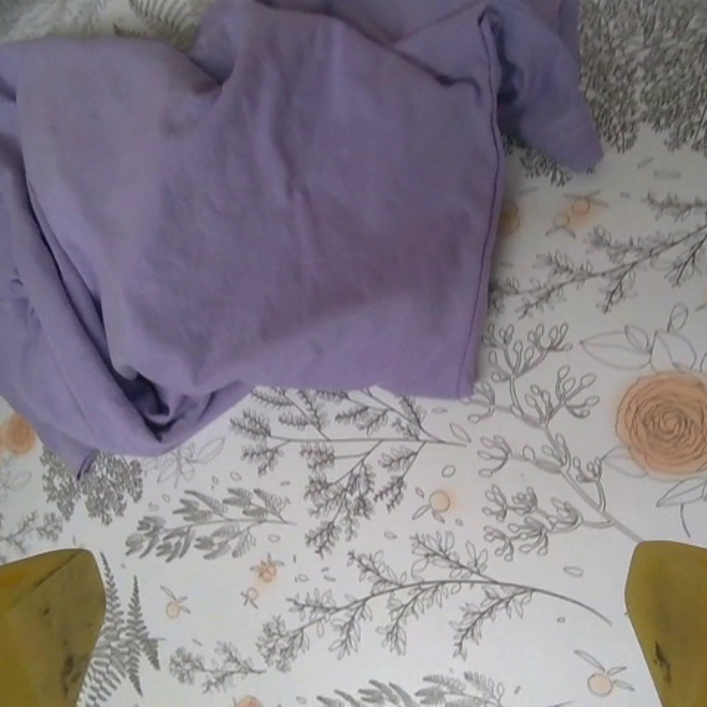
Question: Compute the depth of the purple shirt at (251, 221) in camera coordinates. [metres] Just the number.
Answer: 0.255

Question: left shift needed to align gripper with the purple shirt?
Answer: yep

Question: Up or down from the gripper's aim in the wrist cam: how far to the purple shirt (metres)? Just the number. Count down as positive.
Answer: -0.017

